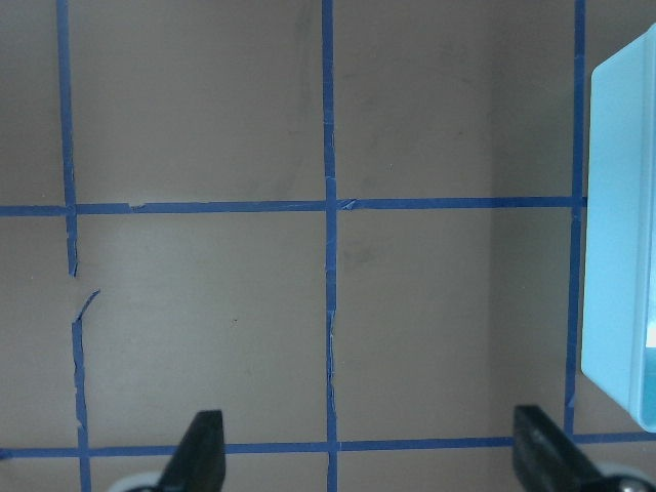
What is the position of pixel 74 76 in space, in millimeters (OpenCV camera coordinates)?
(-237, -157, 440)

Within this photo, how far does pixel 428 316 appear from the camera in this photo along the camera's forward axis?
46.8 centimetres

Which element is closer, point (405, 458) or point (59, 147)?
point (59, 147)

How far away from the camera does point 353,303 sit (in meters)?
0.465

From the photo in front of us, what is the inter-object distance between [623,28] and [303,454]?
51.5 centimetres

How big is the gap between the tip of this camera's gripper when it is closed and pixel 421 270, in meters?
0.315

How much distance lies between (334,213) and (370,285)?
0.256 ft

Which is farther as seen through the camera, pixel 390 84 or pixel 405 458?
pixel 405 458

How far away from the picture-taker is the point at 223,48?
440 millimetres

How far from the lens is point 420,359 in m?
0.472

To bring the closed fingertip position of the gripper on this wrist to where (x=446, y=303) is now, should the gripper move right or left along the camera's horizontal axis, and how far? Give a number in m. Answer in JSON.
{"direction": "right", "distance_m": 0.102}

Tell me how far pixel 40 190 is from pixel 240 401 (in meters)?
0.278

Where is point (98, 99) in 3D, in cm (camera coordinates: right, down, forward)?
(-21.5, -13.6, 44.2)

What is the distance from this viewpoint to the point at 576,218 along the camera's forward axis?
0.462 m

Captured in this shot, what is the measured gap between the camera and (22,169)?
17.61 inches

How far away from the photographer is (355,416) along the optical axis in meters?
0.476

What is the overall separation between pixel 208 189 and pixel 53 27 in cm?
20.3

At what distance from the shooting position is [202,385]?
1.543 ft

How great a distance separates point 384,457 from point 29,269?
395 mm

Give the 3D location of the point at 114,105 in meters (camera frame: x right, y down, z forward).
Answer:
(-0.201, -0.131, 0.443)

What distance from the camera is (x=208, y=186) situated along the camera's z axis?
0.452m

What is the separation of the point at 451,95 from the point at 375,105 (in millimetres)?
72

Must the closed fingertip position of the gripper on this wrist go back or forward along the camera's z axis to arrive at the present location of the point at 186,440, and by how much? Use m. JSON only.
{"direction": "back", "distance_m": 0.035}

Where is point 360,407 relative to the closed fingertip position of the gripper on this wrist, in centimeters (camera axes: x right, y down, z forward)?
(1.8, 10.3, 31.5)

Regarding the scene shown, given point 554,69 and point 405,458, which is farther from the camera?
point 405,458
